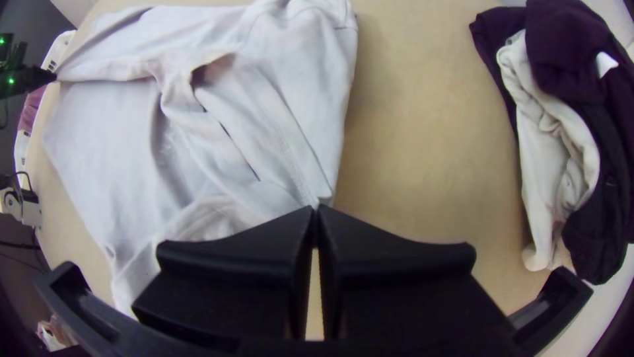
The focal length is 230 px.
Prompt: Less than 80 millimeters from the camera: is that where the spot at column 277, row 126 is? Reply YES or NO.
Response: NO

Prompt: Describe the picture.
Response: A black gripper reaches over a tan table with a rumpled pale garment on the left and a pile of dark and cream clothing on the right.

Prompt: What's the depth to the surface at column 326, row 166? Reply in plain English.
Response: Maybe 145 millimeters.

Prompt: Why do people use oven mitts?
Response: They protect hands from being burned by hot dishes.

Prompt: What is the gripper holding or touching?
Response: The gripper's jaws are closed at the edge of the pale fabric, and they may be touching it.

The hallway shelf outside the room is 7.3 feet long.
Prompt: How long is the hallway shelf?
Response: 7.3 feet

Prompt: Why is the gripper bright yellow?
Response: It isn't; it's black.

